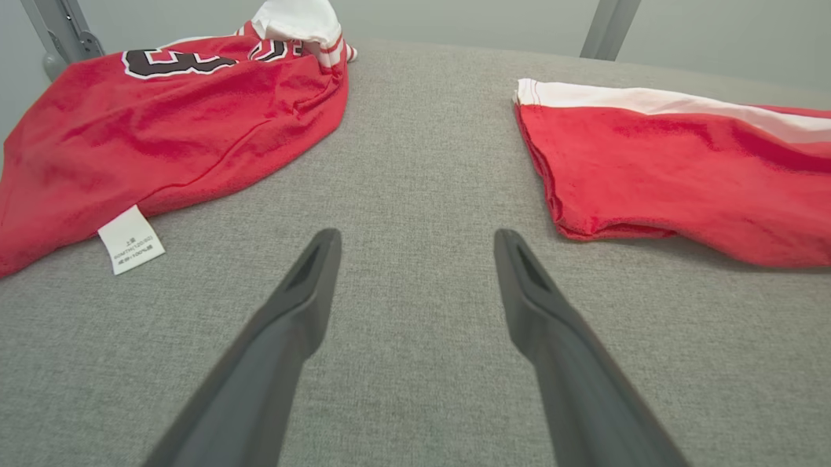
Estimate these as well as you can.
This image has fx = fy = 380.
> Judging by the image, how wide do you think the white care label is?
About 0.027 metres.
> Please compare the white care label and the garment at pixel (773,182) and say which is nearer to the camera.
The white care label.
